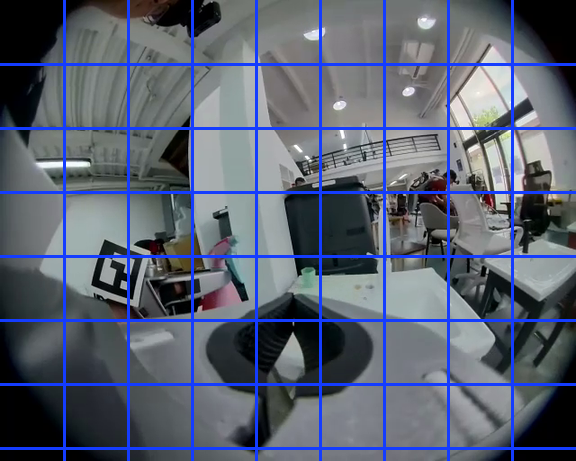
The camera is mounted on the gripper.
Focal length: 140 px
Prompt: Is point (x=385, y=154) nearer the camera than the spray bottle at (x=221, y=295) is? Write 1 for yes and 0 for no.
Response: 0

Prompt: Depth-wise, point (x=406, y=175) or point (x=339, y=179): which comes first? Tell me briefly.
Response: point (x=339, y=179)

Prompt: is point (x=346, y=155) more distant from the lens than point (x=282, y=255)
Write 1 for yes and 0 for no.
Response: 1

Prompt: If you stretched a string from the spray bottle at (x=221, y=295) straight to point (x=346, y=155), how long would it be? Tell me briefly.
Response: Estimated: 259.1 in.

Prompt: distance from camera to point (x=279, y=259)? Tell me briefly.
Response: About 26.3 in.

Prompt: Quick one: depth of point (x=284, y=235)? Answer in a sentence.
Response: I'd say 29.6 in.

